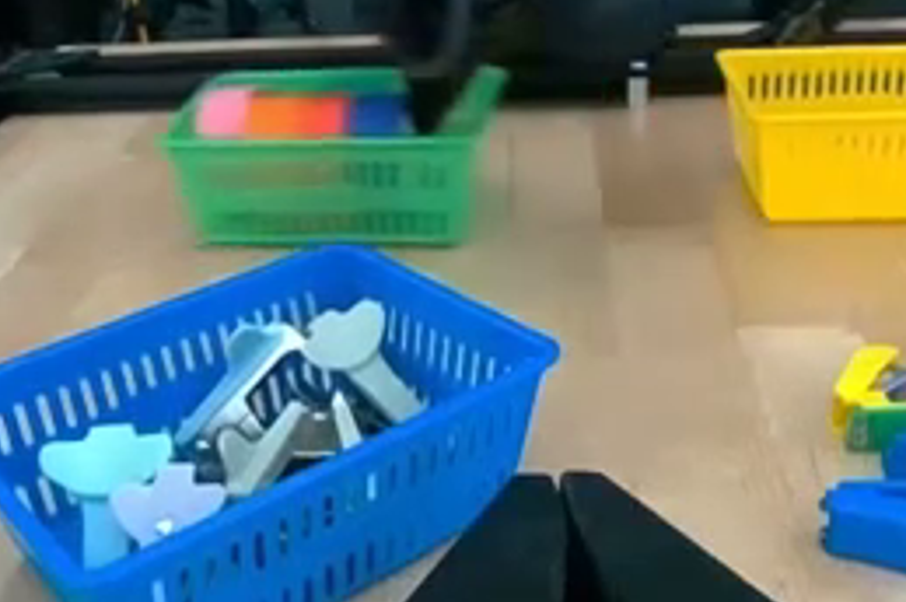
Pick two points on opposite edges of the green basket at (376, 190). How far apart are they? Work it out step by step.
Physical size ~ 14.1 cm
Opposite edges: (169, 155), (473, 155)
Apparent size = 473 - 169 = 304 px
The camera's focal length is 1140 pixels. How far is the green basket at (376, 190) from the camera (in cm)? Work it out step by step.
Depth = focal length * physical size / apparent size = 1140 * 14.1 / 304 = 52.9 cm
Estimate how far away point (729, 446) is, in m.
0.374
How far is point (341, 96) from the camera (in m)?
0.584
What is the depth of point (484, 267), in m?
0.506
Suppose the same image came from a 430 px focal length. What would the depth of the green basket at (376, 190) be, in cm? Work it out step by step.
Depth = focal length * physical size / apparent size = 430 * 14.1 / 304 = 19.9 cm
